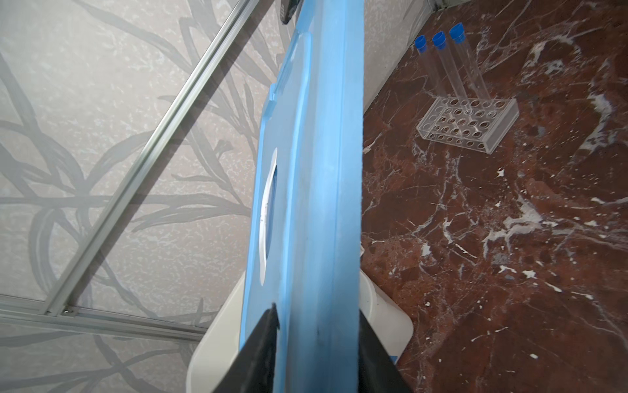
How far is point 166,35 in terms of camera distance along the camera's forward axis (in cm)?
44.8

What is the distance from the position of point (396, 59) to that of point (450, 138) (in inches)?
16.17

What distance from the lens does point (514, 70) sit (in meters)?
0.397

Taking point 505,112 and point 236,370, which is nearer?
point 236,370

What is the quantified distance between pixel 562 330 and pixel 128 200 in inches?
28.72

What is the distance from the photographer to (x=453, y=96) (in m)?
0.462

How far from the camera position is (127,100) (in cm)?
45.3

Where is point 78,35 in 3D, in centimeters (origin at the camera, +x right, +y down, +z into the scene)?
(-42.1, -26.8, 39.6)

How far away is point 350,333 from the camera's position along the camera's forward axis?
0.212 feet

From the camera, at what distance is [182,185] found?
548 mm

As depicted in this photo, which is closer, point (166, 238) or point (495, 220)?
point (495, 220)

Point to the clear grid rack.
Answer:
(468,125)

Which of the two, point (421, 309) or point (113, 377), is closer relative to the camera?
point (421, 309)

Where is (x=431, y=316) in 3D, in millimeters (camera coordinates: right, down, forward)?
(173, 164, 321)

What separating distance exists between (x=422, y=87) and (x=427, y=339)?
0.502m

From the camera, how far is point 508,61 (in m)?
0.413

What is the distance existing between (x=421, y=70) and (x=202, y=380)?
77.7cm

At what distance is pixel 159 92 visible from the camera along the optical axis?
18.54 inches
